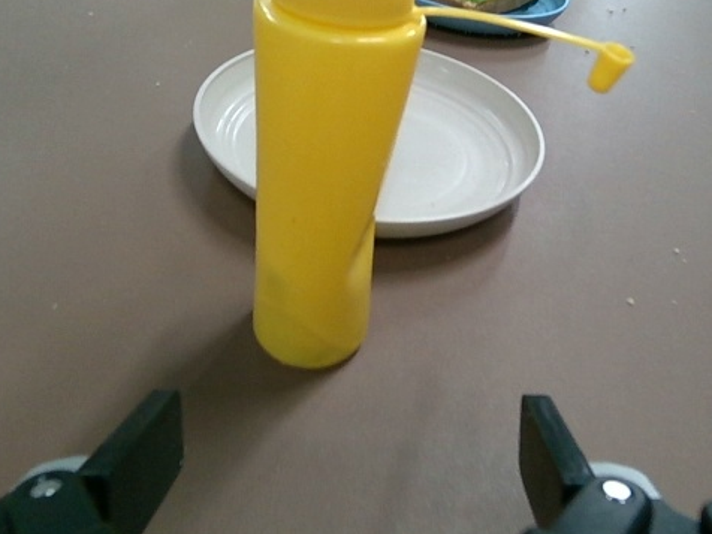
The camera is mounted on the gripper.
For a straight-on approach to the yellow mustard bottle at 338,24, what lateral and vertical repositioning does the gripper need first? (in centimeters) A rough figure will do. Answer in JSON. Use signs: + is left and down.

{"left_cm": 0, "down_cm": -10}

